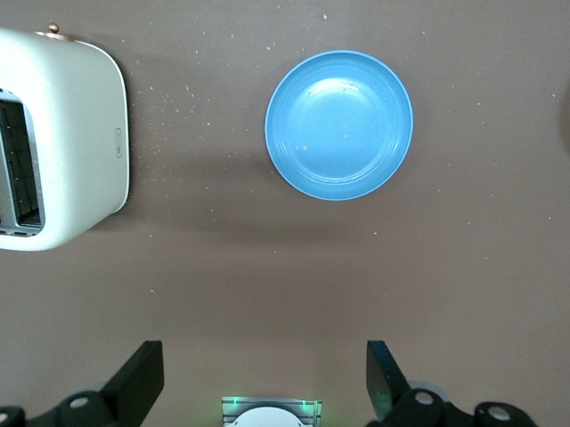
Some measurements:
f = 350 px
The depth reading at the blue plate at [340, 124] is 479 millimetres.
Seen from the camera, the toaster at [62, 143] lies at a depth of 341 millimetres.
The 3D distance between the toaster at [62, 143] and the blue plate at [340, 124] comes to 333 millimetres.
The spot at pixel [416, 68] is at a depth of 460 millimetres.
